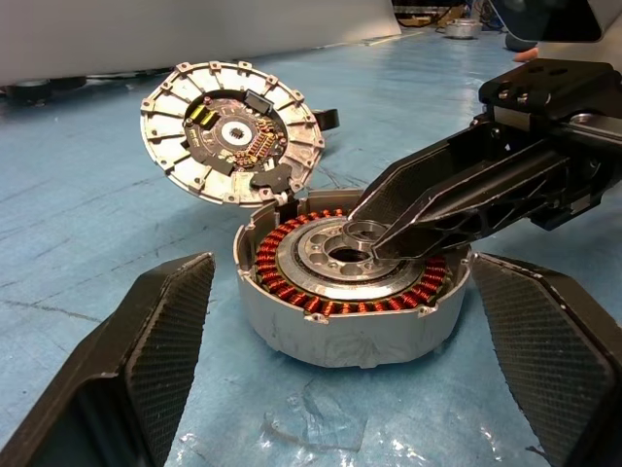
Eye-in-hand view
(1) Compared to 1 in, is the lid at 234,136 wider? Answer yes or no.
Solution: yes
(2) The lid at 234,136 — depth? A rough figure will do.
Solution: Roughly 8 in.
